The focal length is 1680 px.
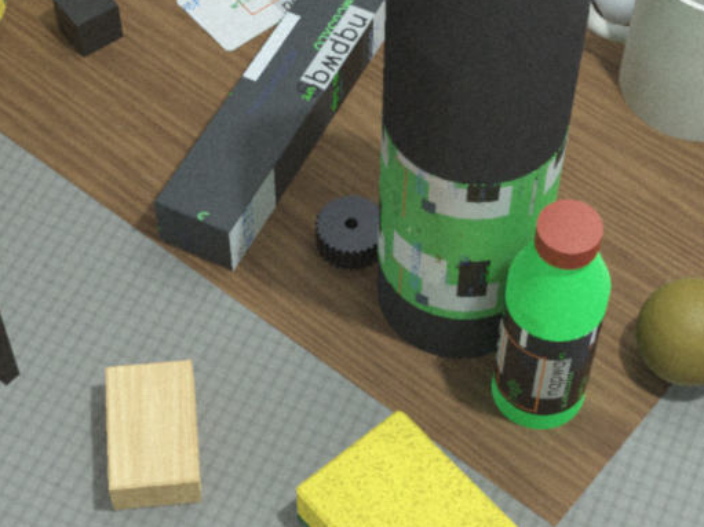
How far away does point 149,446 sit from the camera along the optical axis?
32.91 inches

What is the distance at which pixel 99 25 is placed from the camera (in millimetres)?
997

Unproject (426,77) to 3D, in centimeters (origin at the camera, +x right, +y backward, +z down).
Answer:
(3.2, -71.6, -7.9)

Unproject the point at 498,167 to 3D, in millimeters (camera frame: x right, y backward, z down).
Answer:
(65, -754, -43)

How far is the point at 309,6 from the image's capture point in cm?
98.1

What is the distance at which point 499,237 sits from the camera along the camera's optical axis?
80.2 cm

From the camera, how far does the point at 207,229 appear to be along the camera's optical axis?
2.952ft

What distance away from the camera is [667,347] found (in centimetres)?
84.8

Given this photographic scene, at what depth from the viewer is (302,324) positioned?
905 millimetres

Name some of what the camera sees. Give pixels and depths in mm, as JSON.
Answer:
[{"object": "ball", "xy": [690, 332], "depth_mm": 843}, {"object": "bottle", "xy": [473, 109], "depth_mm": 720}, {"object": "block", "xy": [152, 435], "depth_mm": 839}]

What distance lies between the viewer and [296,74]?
0.953 metres
